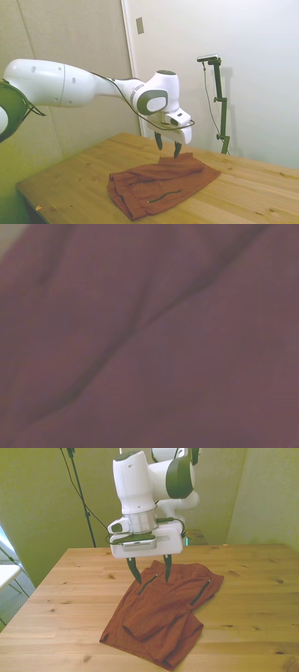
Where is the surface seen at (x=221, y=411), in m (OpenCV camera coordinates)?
(0.036, 0.038, 0.265)

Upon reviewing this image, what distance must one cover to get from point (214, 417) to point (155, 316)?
2.43 inches

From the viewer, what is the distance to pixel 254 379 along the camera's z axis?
264mm

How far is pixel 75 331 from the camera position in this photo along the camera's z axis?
284 mm

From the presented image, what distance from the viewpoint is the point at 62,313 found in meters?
0.29

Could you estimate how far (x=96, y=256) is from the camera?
11.30 inches

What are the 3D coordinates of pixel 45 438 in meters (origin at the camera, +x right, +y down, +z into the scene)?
(-0.055, 0.054, 0.279)

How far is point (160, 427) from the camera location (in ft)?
0.89

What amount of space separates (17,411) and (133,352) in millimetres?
70

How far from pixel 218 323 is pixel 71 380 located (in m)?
0.08

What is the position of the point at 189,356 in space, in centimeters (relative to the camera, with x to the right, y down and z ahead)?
(2.1, 1.1, 27.2)

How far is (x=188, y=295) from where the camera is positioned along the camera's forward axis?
0.915ft

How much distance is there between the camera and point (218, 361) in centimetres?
26.9

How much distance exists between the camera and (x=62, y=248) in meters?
0.29

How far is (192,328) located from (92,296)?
58 mm

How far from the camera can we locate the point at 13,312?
29.1 centimetres

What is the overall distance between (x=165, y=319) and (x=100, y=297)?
0.125 feet
